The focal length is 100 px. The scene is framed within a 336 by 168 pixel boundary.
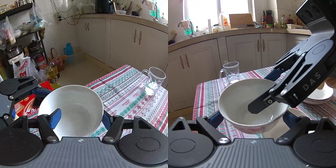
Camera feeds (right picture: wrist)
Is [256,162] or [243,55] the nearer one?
[256,162]

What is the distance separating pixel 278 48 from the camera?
1.162 meters

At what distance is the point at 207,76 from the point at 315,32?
1.033m

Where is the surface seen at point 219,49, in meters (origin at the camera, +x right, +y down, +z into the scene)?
(-0.317, -0.344, 0.925)

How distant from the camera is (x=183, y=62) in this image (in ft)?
2.696

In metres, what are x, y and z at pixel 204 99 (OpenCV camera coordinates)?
(-0.204, 0.066, 0.403)

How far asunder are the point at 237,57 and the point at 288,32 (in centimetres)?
66.5

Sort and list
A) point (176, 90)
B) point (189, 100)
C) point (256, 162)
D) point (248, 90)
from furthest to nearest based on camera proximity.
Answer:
1. point (189, 100)
2. point (176, 90)
3. point (248, 90)
4. point (256, 162)

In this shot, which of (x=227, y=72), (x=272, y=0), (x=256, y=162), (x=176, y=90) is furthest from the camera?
(x=272, y=0)

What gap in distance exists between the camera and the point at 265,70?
623mm

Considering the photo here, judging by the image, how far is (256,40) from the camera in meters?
1.025

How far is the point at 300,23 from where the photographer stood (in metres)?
1.253

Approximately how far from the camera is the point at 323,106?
0.295 metres

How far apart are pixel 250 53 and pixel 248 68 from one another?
0.566 ft

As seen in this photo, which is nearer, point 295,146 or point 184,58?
point 295,146

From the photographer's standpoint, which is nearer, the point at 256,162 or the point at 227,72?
the point at 256,162

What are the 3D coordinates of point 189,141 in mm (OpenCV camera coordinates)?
(-40, 36, 48)

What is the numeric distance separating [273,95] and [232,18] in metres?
1.478

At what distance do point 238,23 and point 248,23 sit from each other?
0.456 feet

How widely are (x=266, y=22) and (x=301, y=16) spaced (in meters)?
1.470

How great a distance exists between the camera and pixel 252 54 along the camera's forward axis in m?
1.083

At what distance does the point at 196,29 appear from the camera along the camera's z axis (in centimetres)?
114.1

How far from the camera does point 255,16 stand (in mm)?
1316
